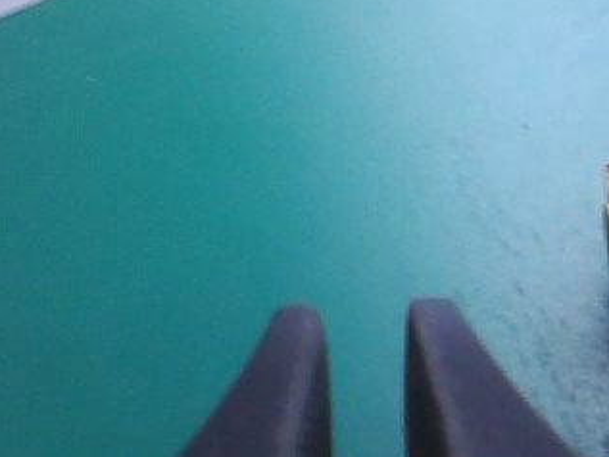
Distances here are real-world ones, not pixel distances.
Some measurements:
How far is point (425,72) away from point (118,350)? Roughly is fine. Write numbers in words.
twenty centimetres

Which is the far one, point (500,304) or point (487,356)?
point (500,304)

distance from camera to point (118,350)? Roughly is fine. Write numbers in words.
forty-seven centimetres

What's the straight distance from point (421,342) over to point (68,45)? Roughly is fine. Write numbers in words.
forty-seven centimetres

Check the photo: how much farther is point (68,45) than point (425,72)? Roughly is fine. Write numbers in words.
seven centimetres

Let me know the depth of point (243,344). Roughly is fine. Write numbers in words.
forty-five centimetres

From the camera, how far is point (421,342)? Roughly is fine. Write numbers in words.
ten centimetres

Point (487,356) from point (500,304), distance? Roughly is fine. Write numbers in words.
thirty-three centimetres

